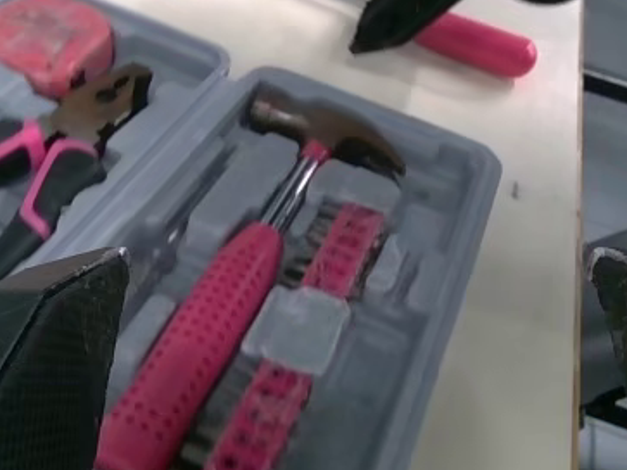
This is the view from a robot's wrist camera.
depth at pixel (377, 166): 28 cm
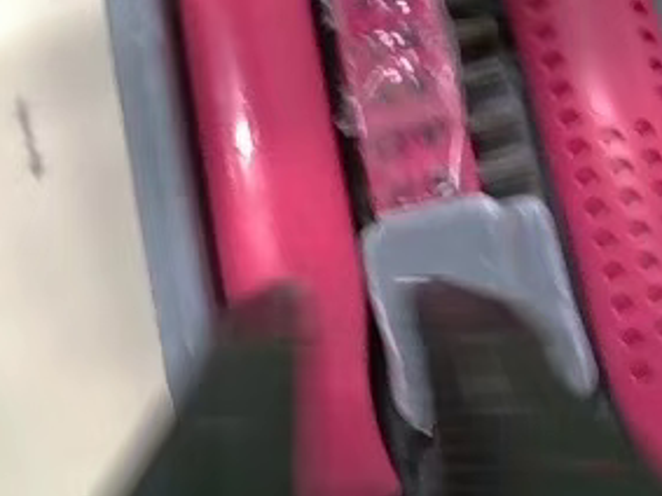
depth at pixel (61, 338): 16 cm
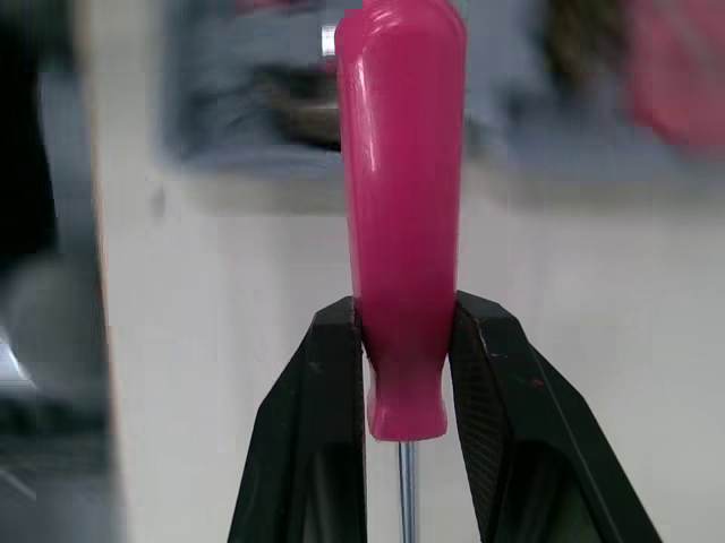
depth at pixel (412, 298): 9 cm
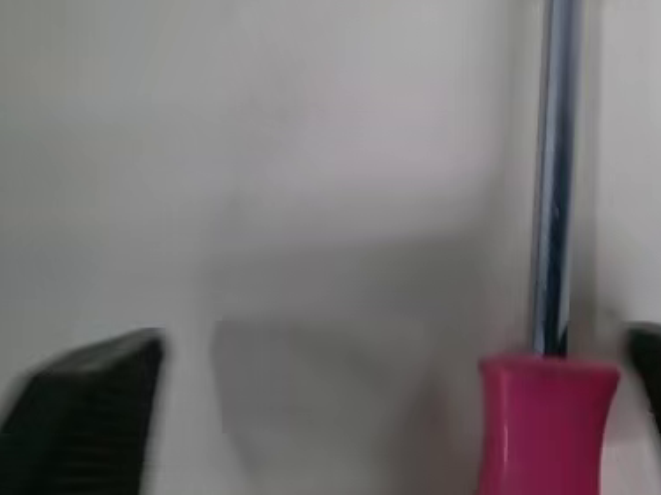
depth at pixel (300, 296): 11 cm
